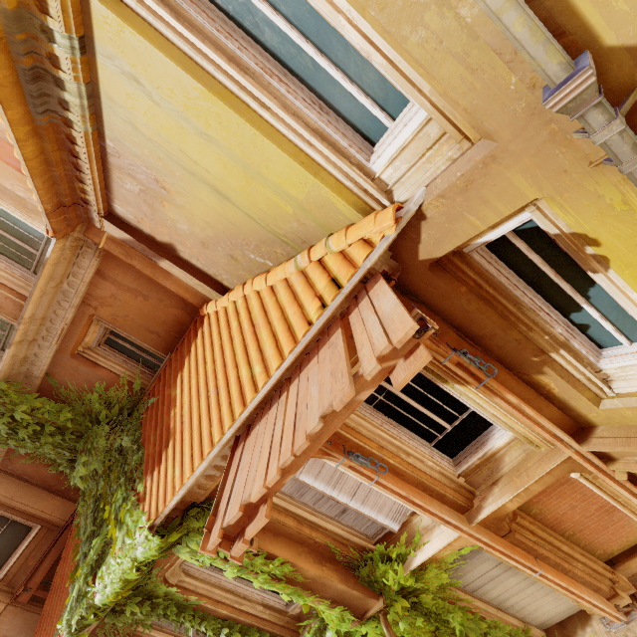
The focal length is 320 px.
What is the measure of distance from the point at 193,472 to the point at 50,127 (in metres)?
4.59

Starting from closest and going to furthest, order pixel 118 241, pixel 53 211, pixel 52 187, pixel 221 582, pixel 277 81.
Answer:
pixel 277 81 < pixel 52 187 < pixel 53 211 < pixel 118 241 < pixel 221 582

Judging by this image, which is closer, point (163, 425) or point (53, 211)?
point (53, 211)

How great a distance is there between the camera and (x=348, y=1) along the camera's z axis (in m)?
2.12

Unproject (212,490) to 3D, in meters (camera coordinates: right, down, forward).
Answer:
(-1.71, 2.78, 5.15)

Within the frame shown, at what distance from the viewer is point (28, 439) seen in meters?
7.21

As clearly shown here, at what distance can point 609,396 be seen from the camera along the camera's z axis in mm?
4242

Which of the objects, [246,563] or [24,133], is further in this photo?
[246,563]

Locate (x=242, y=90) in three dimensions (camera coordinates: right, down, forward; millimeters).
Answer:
(-699, -2096, 2922)

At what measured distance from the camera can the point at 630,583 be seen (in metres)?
6.68

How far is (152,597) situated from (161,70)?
8.74 meters

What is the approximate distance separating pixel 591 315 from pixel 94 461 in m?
9.25

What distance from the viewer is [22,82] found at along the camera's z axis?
3193mm

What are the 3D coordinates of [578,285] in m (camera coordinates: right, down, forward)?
(2.88, -0.37, 3.53)

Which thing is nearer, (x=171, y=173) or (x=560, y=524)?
(x=171, y=173)

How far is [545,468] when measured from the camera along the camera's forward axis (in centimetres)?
492

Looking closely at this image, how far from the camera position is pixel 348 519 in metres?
6.00

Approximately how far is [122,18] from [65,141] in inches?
76.4

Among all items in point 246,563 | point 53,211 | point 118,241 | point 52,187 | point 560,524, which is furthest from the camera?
point 560,524

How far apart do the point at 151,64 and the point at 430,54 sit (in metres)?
2.49

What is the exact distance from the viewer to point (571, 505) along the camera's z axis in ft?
20.0

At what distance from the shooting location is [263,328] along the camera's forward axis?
4.24 meters

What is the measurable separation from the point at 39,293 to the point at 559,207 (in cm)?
785
